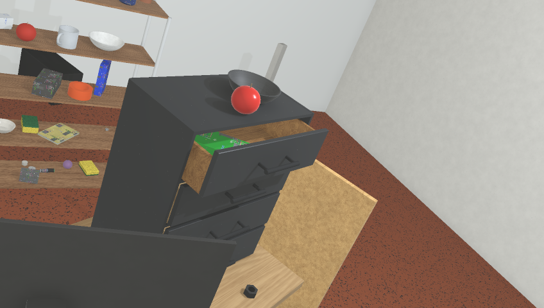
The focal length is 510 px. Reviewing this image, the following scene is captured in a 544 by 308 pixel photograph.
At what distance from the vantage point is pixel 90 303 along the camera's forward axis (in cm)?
80.7

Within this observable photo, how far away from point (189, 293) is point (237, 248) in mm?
534

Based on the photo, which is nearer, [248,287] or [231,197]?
[231,197]

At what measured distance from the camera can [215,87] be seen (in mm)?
1208

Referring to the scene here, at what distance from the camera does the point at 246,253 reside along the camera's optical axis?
1450 millimetres

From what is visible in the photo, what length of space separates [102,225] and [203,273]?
0.478 meters

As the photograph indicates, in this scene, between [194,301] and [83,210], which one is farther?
[83,210]

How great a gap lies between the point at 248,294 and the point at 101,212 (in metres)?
0.431

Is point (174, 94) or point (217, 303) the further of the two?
point (217, 303)

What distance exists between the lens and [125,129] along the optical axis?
1.109m

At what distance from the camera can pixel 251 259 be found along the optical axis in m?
1.480

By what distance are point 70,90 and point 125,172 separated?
1.529 meters

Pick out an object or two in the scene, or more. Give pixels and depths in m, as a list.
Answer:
- nut [250,291]: 1.339 m
- bowl [257,83]: 1.274 m

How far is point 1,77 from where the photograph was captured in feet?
7.891

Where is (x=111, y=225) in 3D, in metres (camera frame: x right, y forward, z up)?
(-0.376, 1.196, -0.168)

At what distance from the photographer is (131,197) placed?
3.708ft

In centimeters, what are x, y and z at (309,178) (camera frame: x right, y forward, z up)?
(12.9, 175.1, -8.3)

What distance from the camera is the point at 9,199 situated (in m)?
2.474
